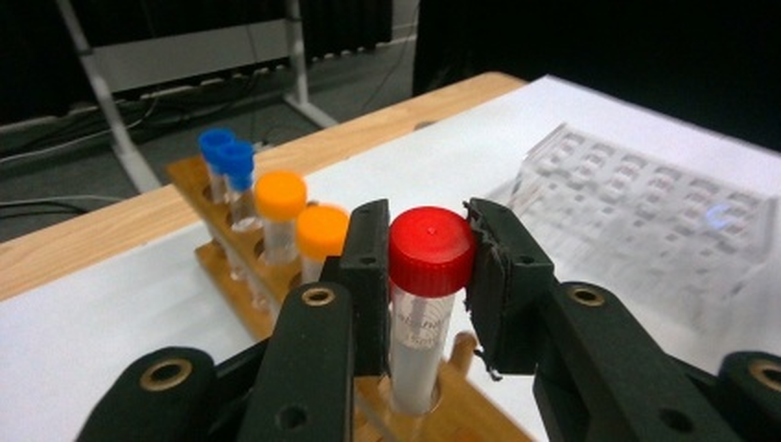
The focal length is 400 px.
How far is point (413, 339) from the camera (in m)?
0.099
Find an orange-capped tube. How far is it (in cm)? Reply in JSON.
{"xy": [280, 186], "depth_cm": 16.2}
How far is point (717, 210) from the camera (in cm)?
26.5
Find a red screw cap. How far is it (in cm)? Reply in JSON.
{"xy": [431, 240], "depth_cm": 9.2}
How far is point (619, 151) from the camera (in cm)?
31.6
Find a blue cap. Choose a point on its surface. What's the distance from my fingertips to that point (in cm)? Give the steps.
Where the fingertips would meet: pixel (424, 248), depth ≈ 11.4 cm
Blue cap: pixel (236, 151), depth ≈ 19.0 cm
Ahead = object depth - fingertip depth = 19.0 - 11.4 = 7.6 cm
Right of the fingertips ≈ -8.3 cm
Down from the fingertips ≈ -4.1 cm
Total distance = √(ahead² + right² + down²) = √(7.6² + (-8.3)² + (-4.1)²) = 12.0 cm
